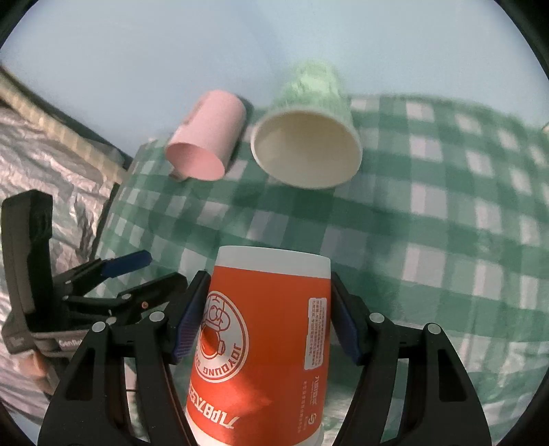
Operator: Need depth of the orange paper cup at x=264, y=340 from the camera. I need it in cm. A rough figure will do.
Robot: I'd say 7 centimetres.
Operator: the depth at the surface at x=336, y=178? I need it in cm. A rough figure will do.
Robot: Around 17 centimetres.
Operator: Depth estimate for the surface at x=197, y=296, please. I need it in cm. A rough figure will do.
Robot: 9 centimetres.
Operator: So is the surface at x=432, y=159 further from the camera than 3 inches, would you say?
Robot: yes
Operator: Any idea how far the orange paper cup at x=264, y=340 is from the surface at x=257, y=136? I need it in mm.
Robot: Somewhere around 132 millimetres.
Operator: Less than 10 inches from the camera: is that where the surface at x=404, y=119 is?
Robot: yes
